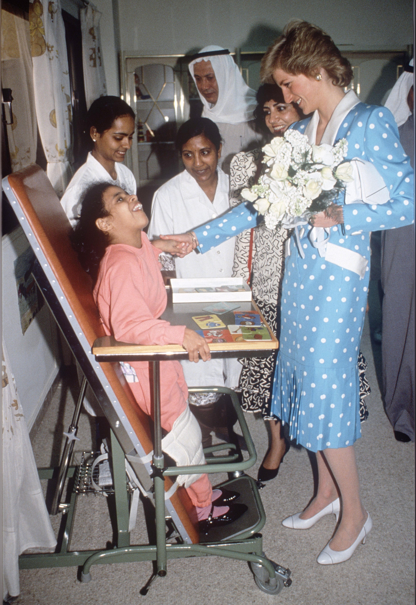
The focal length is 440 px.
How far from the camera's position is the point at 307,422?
1500 millimetres

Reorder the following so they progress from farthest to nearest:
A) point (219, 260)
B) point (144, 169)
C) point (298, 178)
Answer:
point (144, 169)
point (219, 260)
point (298, 178)

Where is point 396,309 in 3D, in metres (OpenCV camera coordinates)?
(0.91, 0.03, 2.10)

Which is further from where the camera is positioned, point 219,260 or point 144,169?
point 144,169

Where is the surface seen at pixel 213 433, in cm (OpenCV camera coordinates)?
(3, 71, 235)

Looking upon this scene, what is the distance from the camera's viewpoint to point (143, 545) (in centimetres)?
160

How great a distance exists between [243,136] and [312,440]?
211 cm

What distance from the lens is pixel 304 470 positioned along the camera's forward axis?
6.79 ft

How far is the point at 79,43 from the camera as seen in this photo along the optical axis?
3980mm

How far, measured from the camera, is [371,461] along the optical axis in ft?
6.89

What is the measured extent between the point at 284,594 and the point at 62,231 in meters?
1.41

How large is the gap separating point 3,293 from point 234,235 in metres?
1.10

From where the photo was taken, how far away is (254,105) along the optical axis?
2926 millimetres

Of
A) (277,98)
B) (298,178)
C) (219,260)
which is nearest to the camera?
(298,178)

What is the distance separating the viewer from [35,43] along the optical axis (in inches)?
88.1

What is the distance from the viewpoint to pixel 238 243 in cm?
205

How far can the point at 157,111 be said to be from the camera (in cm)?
540

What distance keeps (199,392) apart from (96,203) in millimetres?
850

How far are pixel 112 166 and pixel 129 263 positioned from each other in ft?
3.24

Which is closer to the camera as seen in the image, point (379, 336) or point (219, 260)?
point (219, 260)

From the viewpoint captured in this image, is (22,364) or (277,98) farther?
(22,364)

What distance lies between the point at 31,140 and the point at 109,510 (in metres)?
1.99

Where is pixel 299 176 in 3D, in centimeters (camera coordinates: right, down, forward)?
(25, -34, 118)
